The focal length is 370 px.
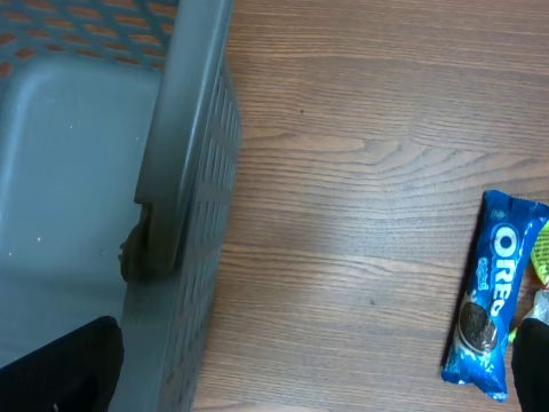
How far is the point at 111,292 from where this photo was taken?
15.68 inches

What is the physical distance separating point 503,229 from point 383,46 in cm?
22.7

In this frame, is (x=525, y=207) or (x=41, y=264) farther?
(x=41, y=264)

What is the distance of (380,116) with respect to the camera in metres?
0.385

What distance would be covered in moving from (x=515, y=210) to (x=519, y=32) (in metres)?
0.198

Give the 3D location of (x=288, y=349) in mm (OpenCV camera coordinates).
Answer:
(15, 149, 385)

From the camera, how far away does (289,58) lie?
0.393 m

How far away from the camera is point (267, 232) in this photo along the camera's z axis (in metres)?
0.390

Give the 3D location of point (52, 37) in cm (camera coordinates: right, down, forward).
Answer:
(-20.0, -15.3, 35.6)

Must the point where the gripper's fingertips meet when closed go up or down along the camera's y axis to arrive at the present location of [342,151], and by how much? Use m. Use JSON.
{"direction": "up", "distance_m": 0.091}

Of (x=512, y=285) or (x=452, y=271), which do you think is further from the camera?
(x=452, y=271)

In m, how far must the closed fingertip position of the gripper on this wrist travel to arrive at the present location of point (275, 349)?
0.313

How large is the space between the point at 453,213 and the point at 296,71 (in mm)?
224

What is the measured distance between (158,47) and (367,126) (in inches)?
8.37

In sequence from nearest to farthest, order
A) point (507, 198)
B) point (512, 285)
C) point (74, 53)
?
point (512, 285) → point (507, 198) → point (74, 53)

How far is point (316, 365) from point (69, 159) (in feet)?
1.092

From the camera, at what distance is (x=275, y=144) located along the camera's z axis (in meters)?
0.392

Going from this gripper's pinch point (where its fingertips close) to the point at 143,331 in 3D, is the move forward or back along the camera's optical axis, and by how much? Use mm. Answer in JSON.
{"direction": "forward", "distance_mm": 44}

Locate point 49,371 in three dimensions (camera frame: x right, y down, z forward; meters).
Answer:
(-0.043, 0.032, 0.075)

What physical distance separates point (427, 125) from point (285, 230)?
0.615ft

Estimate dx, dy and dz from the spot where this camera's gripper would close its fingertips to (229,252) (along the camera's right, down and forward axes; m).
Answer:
(-0.055, 0.014, 0.297)

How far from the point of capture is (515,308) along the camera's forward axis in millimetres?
336

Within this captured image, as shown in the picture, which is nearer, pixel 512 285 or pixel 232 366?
pixel 512 285

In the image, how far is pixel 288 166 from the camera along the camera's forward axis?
1.280 ft

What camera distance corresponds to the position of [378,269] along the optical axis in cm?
38.1

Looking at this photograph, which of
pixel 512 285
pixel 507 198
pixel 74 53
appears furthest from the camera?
pixel 74 53

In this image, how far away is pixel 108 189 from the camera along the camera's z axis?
401mm
